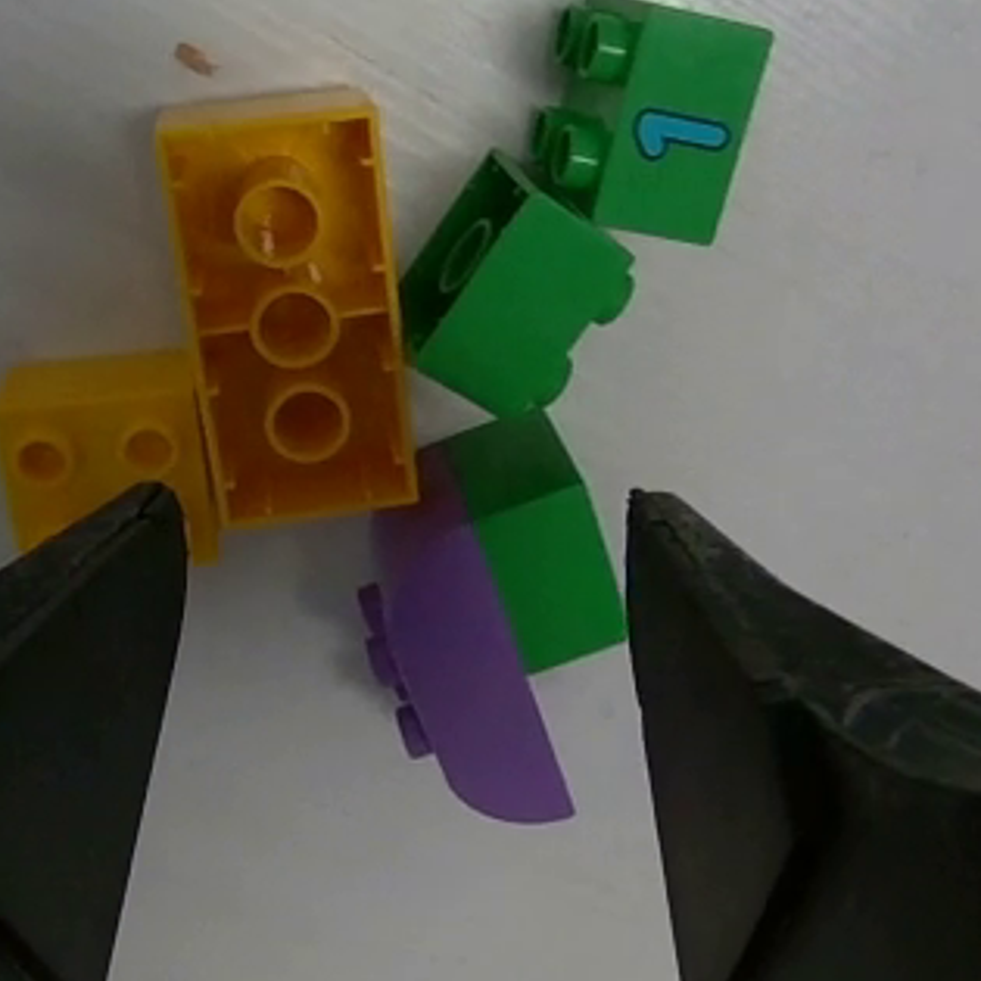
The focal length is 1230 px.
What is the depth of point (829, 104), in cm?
20.7
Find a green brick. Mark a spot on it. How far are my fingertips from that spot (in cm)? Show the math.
Where the fingertips would meet: at (399, 517), depth ≈ 14.9 cm
Green brick: at (643, 135), depth ≈ 17.1 cm
Forward = object depth − fingertip depth = 17.1 − 14.9 = 2.2 cm
Right of the fingertips ≈ 3.3 cm
Down from the fingertips ≈ -5.1 cm
Distance = √(forward² + right² + down²) = √(2.2² + 3.3² + (-5.1)²) = 6.5 cm
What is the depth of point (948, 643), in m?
0.255
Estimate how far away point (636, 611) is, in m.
0.136
